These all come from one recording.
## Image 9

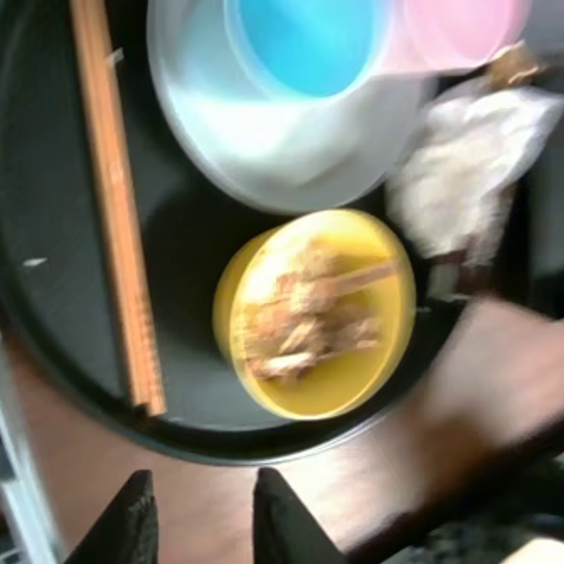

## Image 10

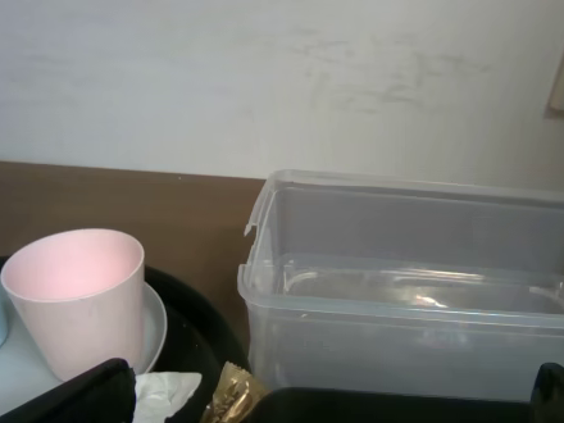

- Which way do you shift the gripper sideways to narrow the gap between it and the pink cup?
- left
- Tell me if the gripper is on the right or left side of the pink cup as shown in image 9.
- left
